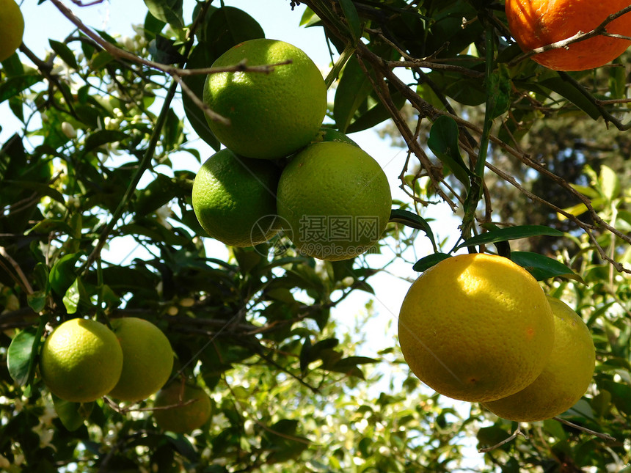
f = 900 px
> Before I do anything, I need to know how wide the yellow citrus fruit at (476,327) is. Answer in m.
0.085 m
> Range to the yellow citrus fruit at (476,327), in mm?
486 mm
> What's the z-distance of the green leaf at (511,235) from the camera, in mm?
505 mm
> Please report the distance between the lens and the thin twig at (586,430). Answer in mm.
514 mm
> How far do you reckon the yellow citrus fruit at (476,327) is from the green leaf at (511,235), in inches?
2.3 in
